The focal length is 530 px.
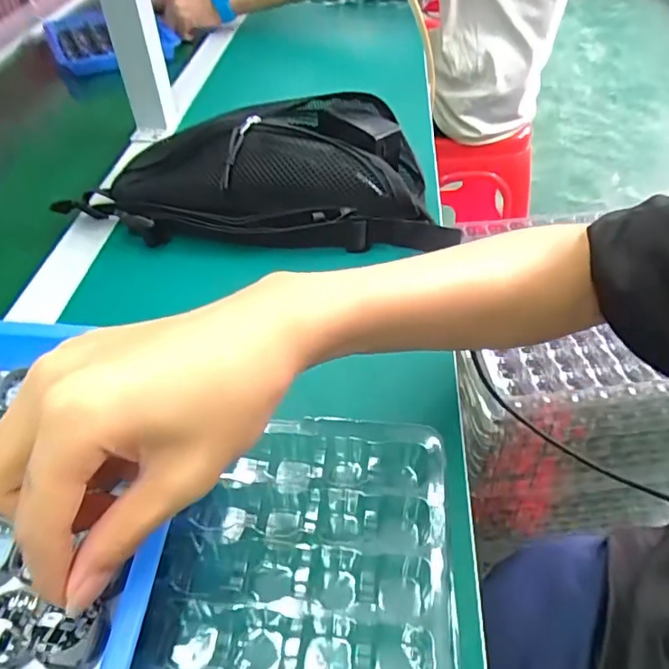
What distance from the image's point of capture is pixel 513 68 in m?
0.981

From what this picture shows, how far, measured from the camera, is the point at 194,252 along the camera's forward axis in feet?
1.507

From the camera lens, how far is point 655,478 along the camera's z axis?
0.670m

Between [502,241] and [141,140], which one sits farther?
[141,140]

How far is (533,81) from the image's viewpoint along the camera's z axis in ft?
3.314

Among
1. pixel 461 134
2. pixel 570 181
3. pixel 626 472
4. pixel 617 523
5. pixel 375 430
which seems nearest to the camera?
pixel 375 430

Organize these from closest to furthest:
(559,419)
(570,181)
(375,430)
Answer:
1. (375,430)
2. (559,419)
3. (570,181)

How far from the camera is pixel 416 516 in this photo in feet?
0.959

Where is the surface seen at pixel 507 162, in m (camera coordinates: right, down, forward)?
(0.360, -0.359, 1.099)

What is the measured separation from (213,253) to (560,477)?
0.486 m

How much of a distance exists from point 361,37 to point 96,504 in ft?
2.905

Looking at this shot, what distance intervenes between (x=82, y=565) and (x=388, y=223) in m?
0.339

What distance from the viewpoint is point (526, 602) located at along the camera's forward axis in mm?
326

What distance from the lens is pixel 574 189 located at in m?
1.730

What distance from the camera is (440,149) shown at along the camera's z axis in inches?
41.85

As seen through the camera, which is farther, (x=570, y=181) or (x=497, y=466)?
(x=570, y=181)

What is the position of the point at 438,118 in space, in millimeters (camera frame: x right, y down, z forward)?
(203, -420, 1027)

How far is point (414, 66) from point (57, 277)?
27.82 inches

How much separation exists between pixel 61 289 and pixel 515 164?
94.9 cm

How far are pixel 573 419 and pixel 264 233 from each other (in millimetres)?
375

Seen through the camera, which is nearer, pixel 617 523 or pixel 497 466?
pixel 497 466

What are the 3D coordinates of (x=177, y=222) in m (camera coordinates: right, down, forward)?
(-0.132, -0.094, 0.443)

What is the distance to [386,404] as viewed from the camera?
32.1 centimetres
